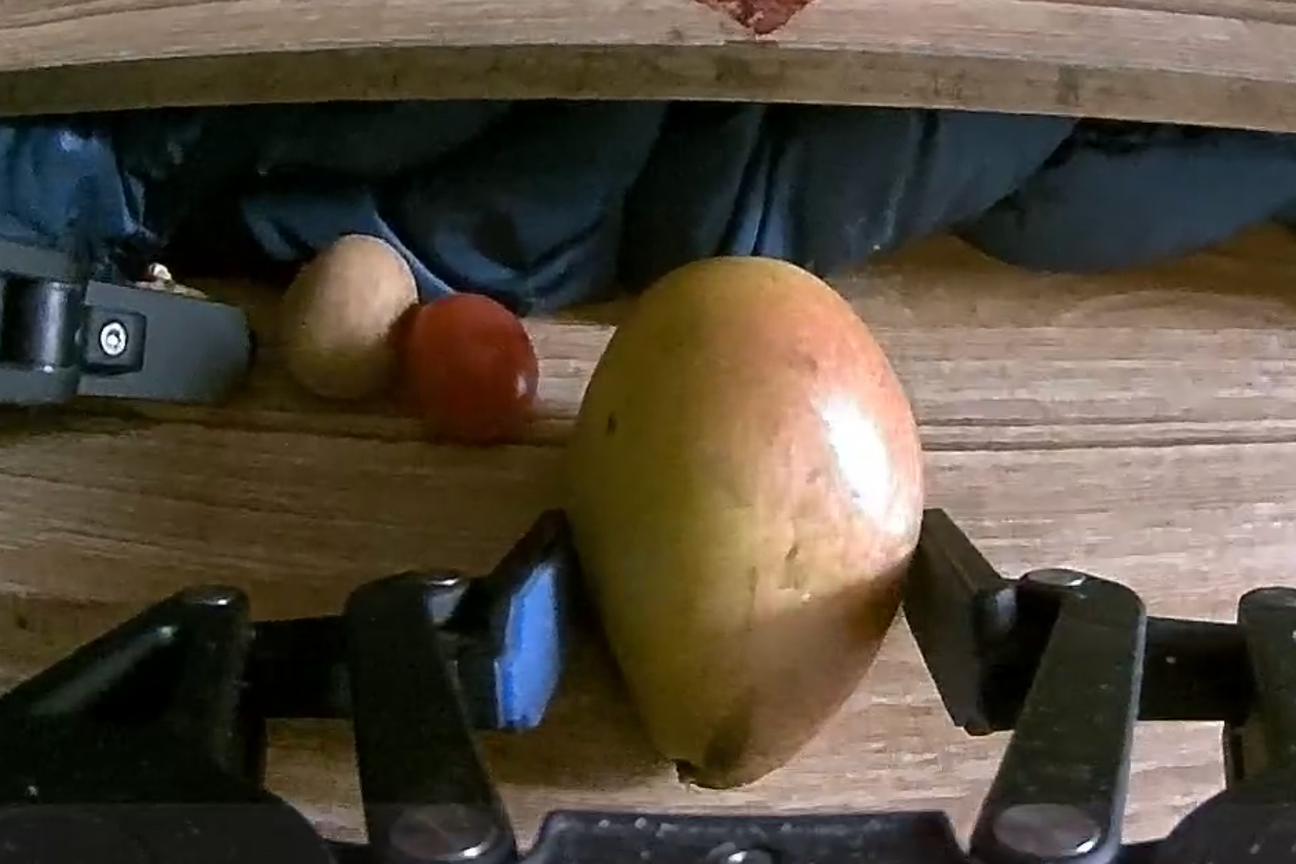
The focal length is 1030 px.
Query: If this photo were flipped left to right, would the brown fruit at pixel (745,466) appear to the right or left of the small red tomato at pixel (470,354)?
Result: left
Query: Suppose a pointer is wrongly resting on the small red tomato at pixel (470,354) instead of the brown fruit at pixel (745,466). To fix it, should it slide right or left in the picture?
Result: right
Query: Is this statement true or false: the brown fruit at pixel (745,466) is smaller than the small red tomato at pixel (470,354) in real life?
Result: false
